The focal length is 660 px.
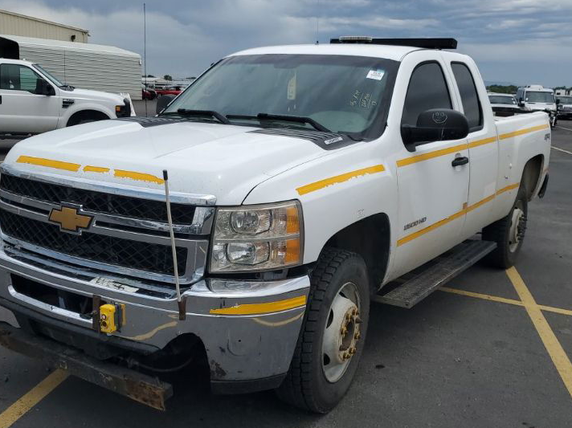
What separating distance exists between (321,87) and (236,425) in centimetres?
215

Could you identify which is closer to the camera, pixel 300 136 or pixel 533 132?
pixel 300 136

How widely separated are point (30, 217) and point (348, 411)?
1.99 metres

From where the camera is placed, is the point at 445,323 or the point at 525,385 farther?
the point at 445,323

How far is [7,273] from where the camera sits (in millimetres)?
3374

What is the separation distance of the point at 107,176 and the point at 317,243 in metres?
1.04

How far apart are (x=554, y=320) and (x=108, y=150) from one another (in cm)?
381

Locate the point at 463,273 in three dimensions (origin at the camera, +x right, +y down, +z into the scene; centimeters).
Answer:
(174, 58, 655)

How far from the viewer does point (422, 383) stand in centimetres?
405

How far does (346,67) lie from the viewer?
4.42m

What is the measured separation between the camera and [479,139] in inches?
206

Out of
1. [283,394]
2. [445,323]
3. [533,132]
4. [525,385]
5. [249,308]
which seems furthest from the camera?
[533,132]

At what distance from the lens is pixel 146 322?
2.86 m

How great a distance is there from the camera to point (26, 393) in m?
3.67

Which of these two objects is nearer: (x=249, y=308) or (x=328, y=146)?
(x=249, y=308)

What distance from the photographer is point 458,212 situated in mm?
4863

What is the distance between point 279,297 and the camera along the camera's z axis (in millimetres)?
2932

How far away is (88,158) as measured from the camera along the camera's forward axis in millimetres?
3207

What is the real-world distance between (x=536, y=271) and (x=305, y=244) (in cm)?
447

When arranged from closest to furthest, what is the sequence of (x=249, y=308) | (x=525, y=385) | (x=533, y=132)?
(x=249, y=308) → (x=525, y=385) → (x=533, y=132)

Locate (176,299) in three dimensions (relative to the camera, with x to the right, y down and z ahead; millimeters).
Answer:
(-469, 364, 2814)

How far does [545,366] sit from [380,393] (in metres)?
1.27

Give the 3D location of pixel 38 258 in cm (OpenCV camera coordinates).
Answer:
(-126, 23, 334)
